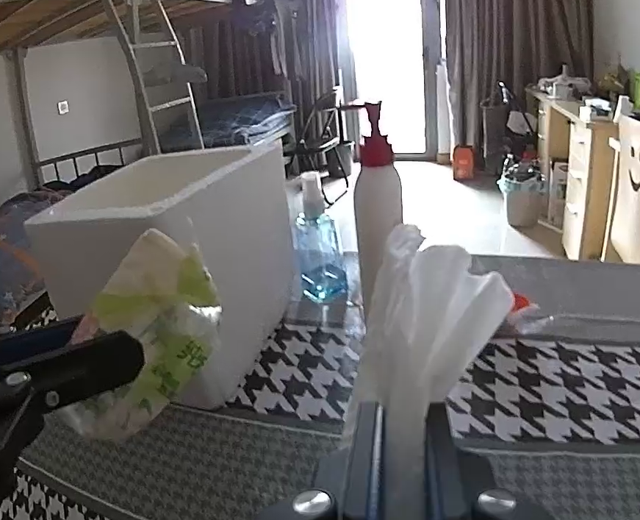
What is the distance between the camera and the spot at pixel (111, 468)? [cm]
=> 27.9
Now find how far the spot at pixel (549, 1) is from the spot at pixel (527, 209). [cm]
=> 193.8
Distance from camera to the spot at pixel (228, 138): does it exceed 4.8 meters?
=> No
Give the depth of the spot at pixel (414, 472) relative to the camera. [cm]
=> 9.5
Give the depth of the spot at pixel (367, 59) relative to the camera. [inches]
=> 141.6
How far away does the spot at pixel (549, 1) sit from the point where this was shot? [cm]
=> 279.2
